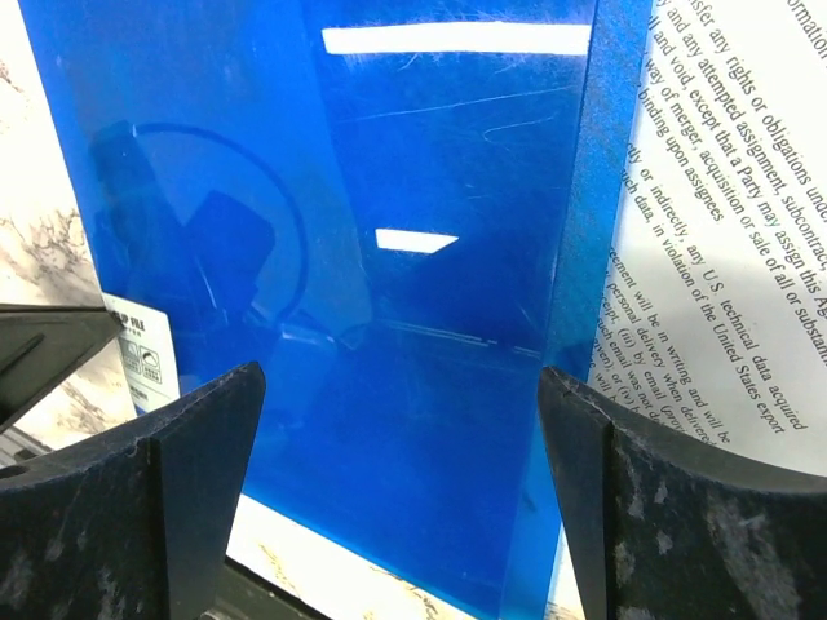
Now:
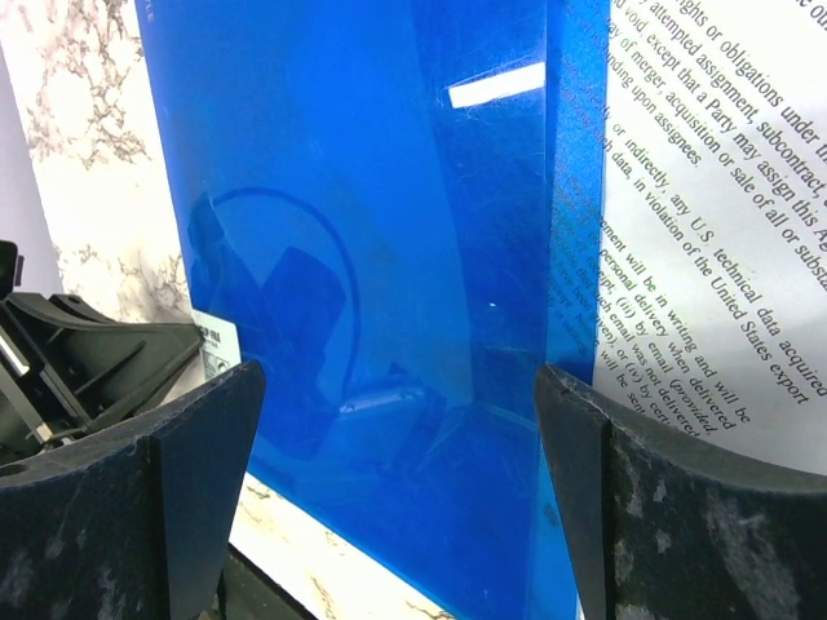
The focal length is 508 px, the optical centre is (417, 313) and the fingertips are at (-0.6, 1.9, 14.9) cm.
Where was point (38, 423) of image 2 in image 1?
out of view
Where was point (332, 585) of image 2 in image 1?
[285, 552]
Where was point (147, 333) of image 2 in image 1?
[46, 325]
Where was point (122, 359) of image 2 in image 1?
[14, 357]
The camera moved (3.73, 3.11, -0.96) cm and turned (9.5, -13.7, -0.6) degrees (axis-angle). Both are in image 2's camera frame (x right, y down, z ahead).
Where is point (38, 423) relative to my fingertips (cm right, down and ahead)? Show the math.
In image 1: out of view, so can't triangulate
Depth by eye ~ 28.4 cm
Right of the camera ~ -21.6 cm
Down from the camera ~ 6.2 cm
From the fingertips = (right, down, depth) - fingertips = (-21.6, 6.2, 28.4) - (-0.6, 1.9, 14.9) = (-21.0, 4.3, 13.5) cm
Between the fingers? no
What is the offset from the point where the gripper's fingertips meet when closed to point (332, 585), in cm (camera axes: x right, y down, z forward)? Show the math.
In image 1: (285, 552)
Lens distortion: small
Without the rotation = (285, 552) rotated by (-9.5, 13.7, 0.6) degrees = (400, 653)
Parallax in x = 400 - 332 = 68 px
Pixels from centre = 400 - 417 = -17 px
Depth = (focal length * move right - pixels from centre * move ahead) / parallax = (508 * 3.73 - (-17) * (-0.96)) / 68 = (1894.84 - 16.32) / 68 = 1878.52 / 68 = 27.6 cm
Right of the camera ~ -4.6 cm
Down from the camera ~ 15.0 cm
From the fingertips = (right, down, depth) - fingertips = (-4.6, 15.0, 27.6) - (-0.6, 1.9, 14.9) = (-4.0, 13.1, 12.7) cm
Between the fingers? no
